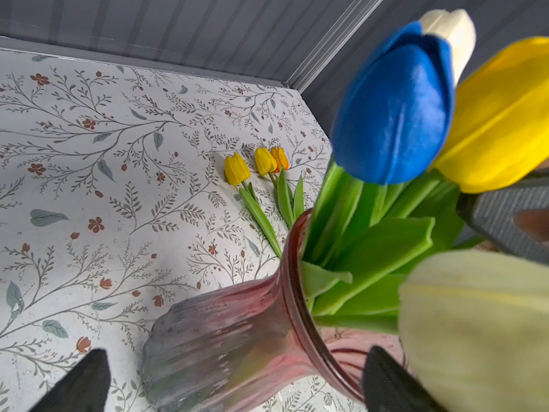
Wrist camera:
Lateral offset, tool tip to the white tulip near column 537, row 346 (inches)? Positive means right. -> 2.0
Is the blue tulip near column 392, row 122 higher or lower than the gripper's aim point in the wrist camera, and by what distance (inches)? Count down as positive. -> -2.6
need to line the fingers up with the blue tulip near column 392, row 122, which way, left or right? -> right
How far must the end effector move forward until its tips are level with the blue tulip near column 392, row 122 (inches)? -> 0.8
Does the vase near column 239, row 339 lie closer than 2 inches to the tips of the claw? (Y/N) -> N.
How far away from the viewer does the white tulip near column 537, row 346 sit (inches)? -> 2.0
